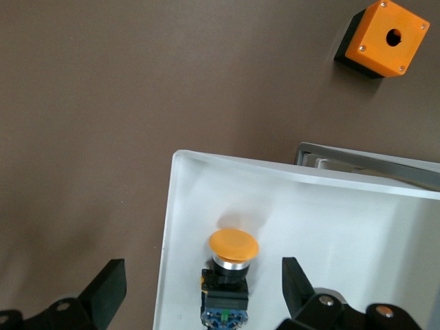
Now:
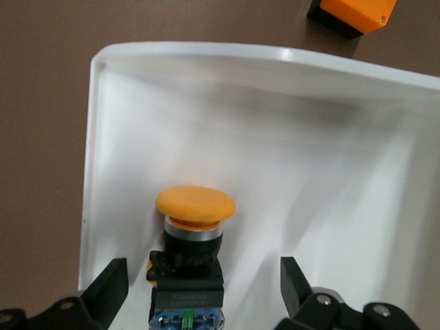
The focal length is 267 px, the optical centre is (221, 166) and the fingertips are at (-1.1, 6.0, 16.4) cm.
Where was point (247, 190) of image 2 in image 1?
[268, 231]
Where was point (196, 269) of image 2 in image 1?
[232, 285]
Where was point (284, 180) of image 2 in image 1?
[294, 225]
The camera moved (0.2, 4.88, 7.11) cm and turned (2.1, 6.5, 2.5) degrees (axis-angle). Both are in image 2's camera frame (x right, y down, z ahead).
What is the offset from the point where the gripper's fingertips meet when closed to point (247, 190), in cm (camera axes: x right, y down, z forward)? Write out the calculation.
In image 1: (268, 231)
Lens distortion: small
Without the rotation = (268, 231) rotated by (-2.1, -6.5, -2.5) degrees = (241, 239)
Shift in y = 239 − 190 = 49 px
Pixels from centre = 239 − 166 = 73 px
Depth = (focal length × move down − pixels from centre × move ahead) ÷ shift = (267 × 4.88 − 73 × 7.11) ÷ 49 = (1302.96 − 519.03) ÷ 49 = 783.93 ÷ 49 = 16.0 cm
Right of the camera = (x − centre x) × depth ÷ focal length = (247 − 221) × 16.0 ÷ 267 = 1.6 cm
Down from the camera = (y − centre y) × depth ÷ focal length = (190 − 166) × 16.0 ÷ 267 = 1.4 cm
Offset = (right, down, depth) − fingertips = (1.6, 1.4, 16.0) − (-1.1, 6.0, 16.4) = (2.7, -4.6, -0.4) cm
If I closed now, would that point be between the fingertips? no
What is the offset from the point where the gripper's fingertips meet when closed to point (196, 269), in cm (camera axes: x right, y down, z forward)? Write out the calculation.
In image 1: (232, 285)
Lens distortion: small
Without the rotation = (232, 285) rotated by (-2.1, -6.5, -2.5) degrees = (207, 297)
Shift in y = 297 − 269 = 28 px
Pixels from centre = 297 − 166 = 131 px
Depth = (focal length × move down − pixels from centre × move ahead) ÷ shift = (267 × 4.88 − 131 × 7.11) ÷ 28 = (1302.96 − 931.41) ÷ 28 = 371.55 ÷ 28 = 13.3 cm
Right of the camera = (x − centre x) × depth ÷ focal length = (196 − 221) × 13.3 ÷ 267 = -1.2 cm
Down from the camera = (y − centre y) × depth ÷ focal length = (269 − 166) × 13.3 ÷ 267 = 5.1 cm
Offset = (right, down, depth) − fingertips = (-1.2, 5.1, 13.3) − (-1.1, 6.0, 16.4) = (-0.1, -0.9, -3.1) cm
If I closed now, would that point be between the fingertips? maybe
